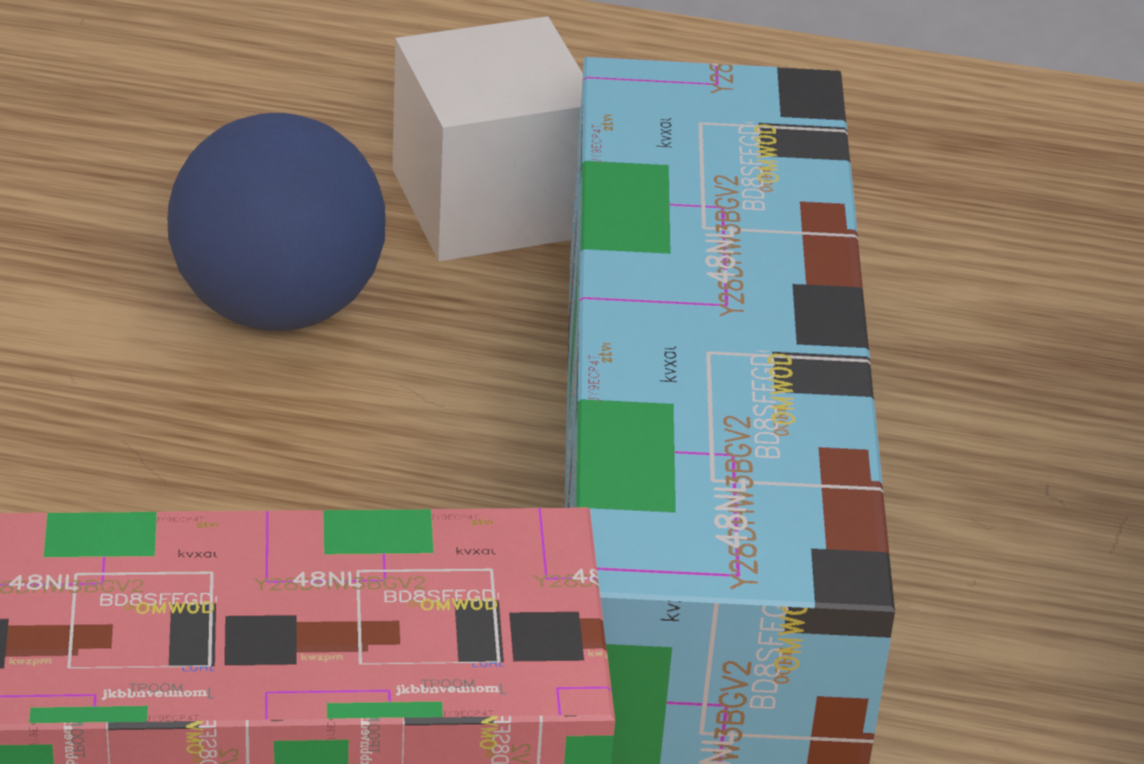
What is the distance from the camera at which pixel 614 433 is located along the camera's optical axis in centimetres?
67.1

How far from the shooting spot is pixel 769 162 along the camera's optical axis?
0.755 meters

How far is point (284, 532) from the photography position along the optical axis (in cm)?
58.8

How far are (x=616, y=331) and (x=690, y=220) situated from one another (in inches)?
1.89

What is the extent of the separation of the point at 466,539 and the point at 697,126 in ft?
0.677

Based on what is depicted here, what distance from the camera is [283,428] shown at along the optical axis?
771 millimetres

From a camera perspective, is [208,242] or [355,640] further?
[208,242]

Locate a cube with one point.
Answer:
[488, 135]

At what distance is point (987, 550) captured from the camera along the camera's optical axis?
0.750 m

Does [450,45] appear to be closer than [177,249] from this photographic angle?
No

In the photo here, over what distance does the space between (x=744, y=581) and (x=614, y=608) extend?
0.028 m

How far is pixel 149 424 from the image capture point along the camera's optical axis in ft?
2.525

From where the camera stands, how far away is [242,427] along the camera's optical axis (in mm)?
771

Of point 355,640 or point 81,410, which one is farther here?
point 81,410

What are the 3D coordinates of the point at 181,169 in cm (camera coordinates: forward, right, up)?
(78.3, -10.1, 5.5)

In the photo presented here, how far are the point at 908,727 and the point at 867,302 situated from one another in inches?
6.28

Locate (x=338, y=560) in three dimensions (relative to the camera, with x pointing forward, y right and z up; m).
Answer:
(0.582, -0.045, -0.034)

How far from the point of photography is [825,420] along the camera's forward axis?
67.9cm
